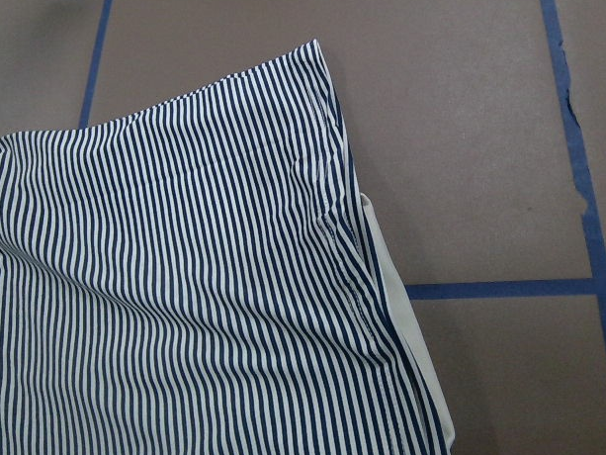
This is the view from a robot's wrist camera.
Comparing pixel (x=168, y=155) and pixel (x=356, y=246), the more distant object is pixel (x=168, y=155).
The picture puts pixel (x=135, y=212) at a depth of 36.1 cm.
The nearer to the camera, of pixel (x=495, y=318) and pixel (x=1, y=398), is pixel (x=495, y=318).
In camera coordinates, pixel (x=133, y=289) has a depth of 33.5 cm.
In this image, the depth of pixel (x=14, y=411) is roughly 33.7 cm.
